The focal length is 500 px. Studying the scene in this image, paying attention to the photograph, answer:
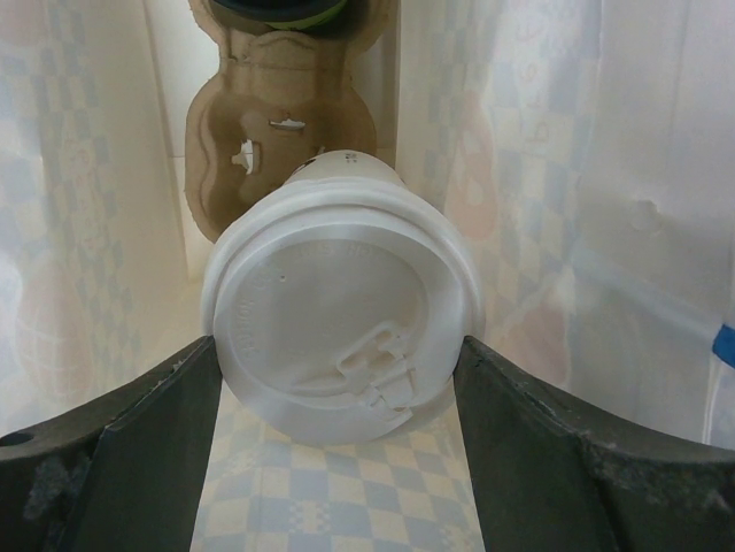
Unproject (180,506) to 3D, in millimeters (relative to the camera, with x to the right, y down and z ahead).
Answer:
(-42, 51, 108)

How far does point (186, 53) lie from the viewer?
0.949 feet

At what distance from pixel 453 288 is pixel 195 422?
75 millimetres

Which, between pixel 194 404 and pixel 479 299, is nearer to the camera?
pixel 194 404

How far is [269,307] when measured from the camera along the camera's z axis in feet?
0.45

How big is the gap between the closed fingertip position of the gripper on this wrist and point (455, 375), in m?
0.04

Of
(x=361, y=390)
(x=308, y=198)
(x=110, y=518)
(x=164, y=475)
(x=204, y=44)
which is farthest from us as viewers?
(x=204, y=44)

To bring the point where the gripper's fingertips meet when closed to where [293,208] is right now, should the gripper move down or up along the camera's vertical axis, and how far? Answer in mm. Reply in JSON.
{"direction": "up", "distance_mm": 38}

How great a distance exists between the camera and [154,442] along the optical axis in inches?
3.64

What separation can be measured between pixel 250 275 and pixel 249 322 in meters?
0.01

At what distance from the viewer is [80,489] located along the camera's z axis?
0.07 m

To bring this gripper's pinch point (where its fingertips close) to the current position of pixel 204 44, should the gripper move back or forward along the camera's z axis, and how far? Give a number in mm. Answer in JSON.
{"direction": "forward", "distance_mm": 140}

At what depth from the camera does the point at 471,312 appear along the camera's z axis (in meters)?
0.14

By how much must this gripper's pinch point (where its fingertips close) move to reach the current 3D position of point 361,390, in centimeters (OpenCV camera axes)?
(0.7, 1.5, 0.3)

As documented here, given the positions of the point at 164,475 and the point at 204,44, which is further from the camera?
the point at 204,44

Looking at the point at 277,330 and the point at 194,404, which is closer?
the point at 194,404

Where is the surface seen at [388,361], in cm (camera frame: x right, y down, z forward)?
(0.6, 2.5, 14.8)

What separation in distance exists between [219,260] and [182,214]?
207mm

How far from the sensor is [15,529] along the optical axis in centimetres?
5.4

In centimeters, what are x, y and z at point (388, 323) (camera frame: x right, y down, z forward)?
(0.6, 1.4, 14.3)

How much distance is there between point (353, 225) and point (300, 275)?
20 millimetres

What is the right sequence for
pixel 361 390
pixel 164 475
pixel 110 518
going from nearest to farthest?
pixel 110 518 < pixel 164 475 < pixel 361 390

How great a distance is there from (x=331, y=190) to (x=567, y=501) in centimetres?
8.7

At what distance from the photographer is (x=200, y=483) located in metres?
0.12

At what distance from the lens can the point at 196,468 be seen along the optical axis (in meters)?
0.12

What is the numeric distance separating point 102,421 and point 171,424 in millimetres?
22

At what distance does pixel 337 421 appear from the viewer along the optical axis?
152 mm
